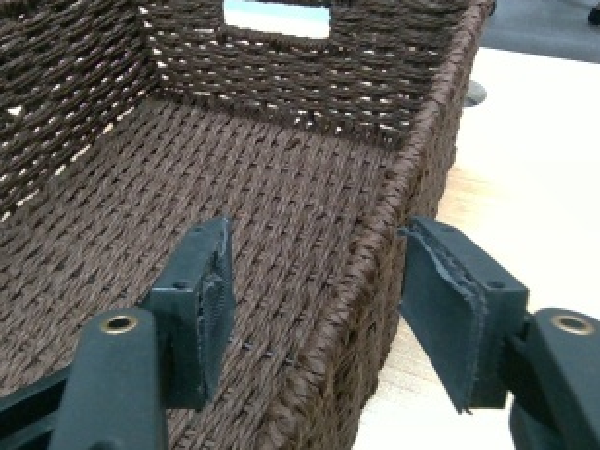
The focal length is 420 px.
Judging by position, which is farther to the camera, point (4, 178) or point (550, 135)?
point (550, 135)

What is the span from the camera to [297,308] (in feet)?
0.734

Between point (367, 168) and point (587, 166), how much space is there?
0.152m

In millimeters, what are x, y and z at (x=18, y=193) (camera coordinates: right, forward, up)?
(-187, 271, 21)

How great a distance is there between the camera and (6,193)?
265mm

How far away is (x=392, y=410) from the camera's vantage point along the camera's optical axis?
202 mm

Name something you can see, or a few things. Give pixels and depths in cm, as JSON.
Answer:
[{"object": "basket", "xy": [166, 164], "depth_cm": 29.8}]

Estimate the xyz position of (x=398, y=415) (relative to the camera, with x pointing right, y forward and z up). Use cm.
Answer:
(4.6, 20.0, -9.0)

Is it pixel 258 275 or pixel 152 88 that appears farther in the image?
pixel 152 88

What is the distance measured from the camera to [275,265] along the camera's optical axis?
0.793ft

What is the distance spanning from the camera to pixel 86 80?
29.6 centimetres

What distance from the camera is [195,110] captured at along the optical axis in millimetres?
340

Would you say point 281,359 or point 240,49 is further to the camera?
point 240,49

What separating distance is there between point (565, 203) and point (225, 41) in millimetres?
257

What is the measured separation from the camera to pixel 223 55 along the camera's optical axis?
0.313m

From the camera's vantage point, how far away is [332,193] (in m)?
0.276

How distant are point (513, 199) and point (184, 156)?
0.226m

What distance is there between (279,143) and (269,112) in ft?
0.100
